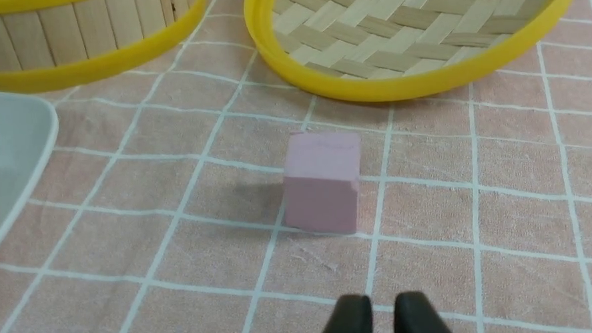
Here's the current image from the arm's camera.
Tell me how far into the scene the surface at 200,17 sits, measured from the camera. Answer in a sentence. The surface at 200,17 has a depth from the camera of 45.7 centimetres.
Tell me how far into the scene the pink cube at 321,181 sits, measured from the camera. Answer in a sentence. The pink cube at 321,181 has a depth from the camera of 27.0 centimetres.
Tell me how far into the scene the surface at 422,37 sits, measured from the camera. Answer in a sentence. The surface at 422,37 has a depth from the camera of 39.4 centimetres.
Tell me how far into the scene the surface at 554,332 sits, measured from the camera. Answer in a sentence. The surface at 554,332 has a depth from the camera of 24.4 centimetres.
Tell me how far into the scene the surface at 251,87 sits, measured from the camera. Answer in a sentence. The surface at 251,87 has a depth from the camera of 38.9 centimetres.
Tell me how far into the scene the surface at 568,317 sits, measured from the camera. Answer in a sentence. The surface at 568,317 has a depth from the camera of 24.9 centimetres.
